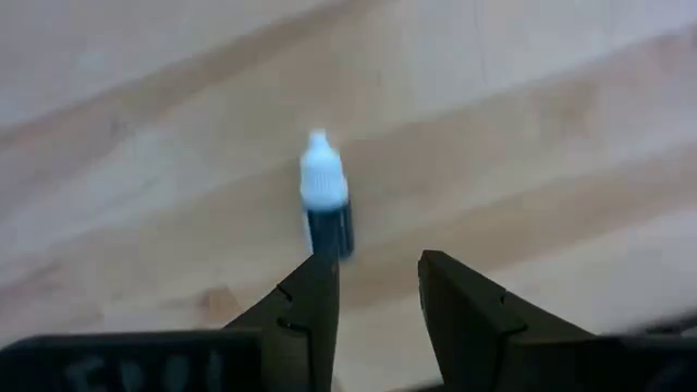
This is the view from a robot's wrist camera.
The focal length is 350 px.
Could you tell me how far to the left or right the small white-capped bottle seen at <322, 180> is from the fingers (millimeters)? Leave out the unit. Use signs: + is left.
20
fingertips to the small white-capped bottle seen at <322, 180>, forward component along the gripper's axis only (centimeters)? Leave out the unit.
2.2
